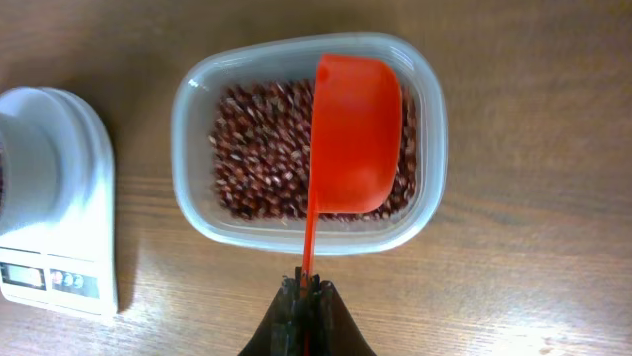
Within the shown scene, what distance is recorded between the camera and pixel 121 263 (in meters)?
0.318

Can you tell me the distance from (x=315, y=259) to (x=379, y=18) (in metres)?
0.191

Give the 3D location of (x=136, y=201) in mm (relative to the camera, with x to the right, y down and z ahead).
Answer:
(-174, 23, 312)

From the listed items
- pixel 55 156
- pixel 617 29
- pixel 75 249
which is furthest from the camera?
pixel 75 249

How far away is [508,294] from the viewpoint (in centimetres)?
21.9

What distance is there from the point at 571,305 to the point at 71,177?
0.397m

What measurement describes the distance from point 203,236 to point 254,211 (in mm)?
102

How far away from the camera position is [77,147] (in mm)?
282

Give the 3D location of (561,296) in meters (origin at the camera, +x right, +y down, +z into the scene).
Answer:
(0.159, 0.077, 0.210)

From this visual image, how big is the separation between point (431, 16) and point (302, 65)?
0.109 metres

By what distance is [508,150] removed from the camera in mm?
217

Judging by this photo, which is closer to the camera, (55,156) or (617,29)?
(617,29)

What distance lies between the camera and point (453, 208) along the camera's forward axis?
228mm

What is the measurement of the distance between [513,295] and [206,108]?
24.1cm

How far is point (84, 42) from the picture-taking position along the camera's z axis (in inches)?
12.98

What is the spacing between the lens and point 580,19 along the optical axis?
205 mm

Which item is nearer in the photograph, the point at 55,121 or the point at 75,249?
the point at 55,121

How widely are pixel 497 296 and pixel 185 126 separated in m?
0.237

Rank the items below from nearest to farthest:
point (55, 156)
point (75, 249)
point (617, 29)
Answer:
point (617, 29) < point (55, 156) < point (75, 249)

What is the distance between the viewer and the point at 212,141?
0.225 metres

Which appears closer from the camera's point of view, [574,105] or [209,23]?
[574,105]

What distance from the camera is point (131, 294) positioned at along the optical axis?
1.035 ft

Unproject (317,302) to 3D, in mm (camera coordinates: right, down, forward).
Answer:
(0, 30, 78)
